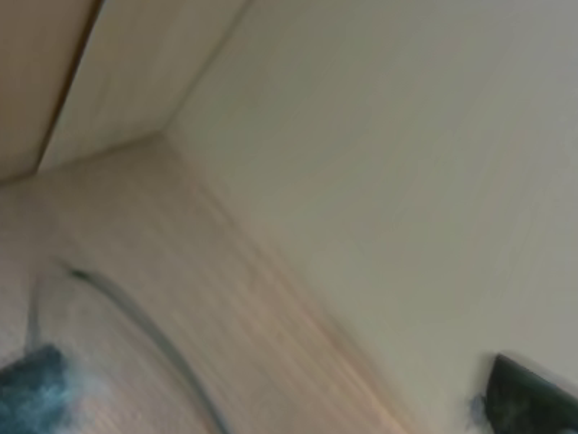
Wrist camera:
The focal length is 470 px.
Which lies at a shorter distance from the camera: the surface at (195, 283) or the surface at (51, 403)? Going with the surface at (51, 403).
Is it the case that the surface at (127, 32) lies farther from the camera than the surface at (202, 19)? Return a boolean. false
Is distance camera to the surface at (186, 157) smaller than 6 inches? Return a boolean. false
